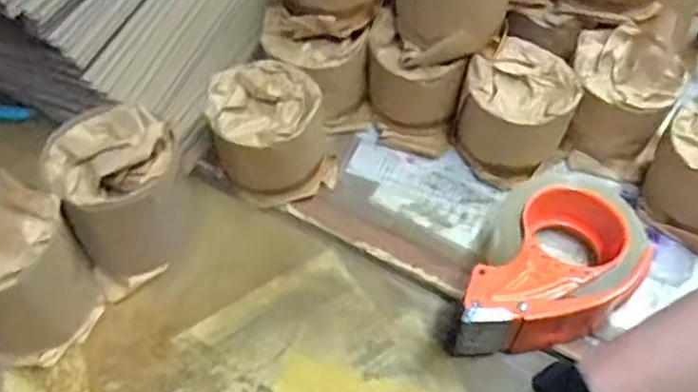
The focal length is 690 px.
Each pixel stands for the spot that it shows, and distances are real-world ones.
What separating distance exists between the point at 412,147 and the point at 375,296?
15.7 cm

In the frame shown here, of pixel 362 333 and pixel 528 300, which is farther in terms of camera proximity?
pixel 362 333

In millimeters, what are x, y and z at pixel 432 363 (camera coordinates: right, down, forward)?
(63, 127, 518)

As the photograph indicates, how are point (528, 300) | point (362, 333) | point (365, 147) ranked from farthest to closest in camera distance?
point (365, 147) → point (362, 333) → point (528, 300)

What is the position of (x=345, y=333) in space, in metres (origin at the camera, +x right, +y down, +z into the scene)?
(-0.003, 0.107, 0.532)

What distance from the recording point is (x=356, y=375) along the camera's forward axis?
510 mm

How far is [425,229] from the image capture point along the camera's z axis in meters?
0.587

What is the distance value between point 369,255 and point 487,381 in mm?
137

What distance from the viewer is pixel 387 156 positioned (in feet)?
2.096

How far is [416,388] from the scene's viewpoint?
503 millimetres

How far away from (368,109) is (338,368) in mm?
266

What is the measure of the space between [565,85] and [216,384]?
0.372m

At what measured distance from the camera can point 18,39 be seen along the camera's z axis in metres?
0.547

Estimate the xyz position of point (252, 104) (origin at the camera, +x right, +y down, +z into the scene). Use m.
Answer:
(-0.081, -0.077, 0.572)

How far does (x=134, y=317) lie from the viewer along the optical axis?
540mm

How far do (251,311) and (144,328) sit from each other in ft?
0.275

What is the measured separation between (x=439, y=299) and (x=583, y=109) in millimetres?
208

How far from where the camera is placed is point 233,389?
19.77 inches

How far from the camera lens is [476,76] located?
1.888 feet

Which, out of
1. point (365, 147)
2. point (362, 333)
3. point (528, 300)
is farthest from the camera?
point (365, 147)

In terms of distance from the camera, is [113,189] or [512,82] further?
[512,82]

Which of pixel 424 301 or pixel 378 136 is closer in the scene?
pixel 424 301

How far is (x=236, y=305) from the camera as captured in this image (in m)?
0.538
